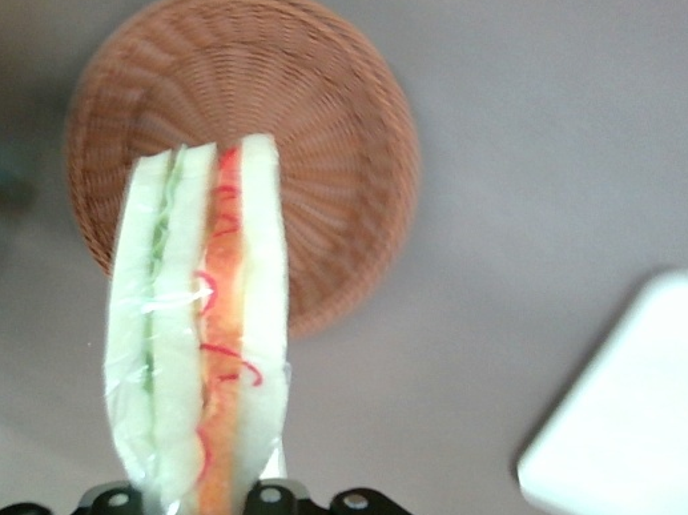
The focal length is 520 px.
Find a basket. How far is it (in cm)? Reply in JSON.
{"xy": [225, 61], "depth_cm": 44.2}
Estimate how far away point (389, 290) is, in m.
0.497
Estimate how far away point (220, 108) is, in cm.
45.5
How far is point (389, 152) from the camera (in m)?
0.418
